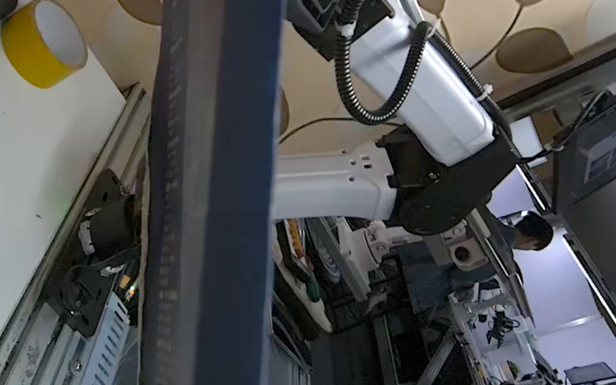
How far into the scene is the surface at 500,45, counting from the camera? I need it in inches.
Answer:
31.0 in
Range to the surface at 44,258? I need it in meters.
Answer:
0.492 m
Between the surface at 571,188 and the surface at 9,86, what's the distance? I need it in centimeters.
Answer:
77.5 cm
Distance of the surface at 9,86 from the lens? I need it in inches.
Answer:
20.3 in
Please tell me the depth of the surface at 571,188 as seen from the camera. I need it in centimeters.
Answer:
85.3 cm
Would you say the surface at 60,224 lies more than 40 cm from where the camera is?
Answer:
Yes
